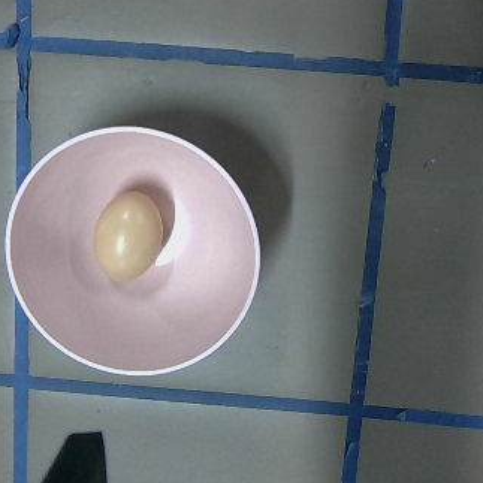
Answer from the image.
Where is the egg located at (x=129, y=234) left-right relative to the gripper fingers, and how far?
[A] right 3.7 inches
[B] left 3.7 inches
B

How far is the egg located at (x=129, y=234) in front of your fingers, counting only the direction they point?
[A] 6.4 inches
[B] 10.7 inches
B

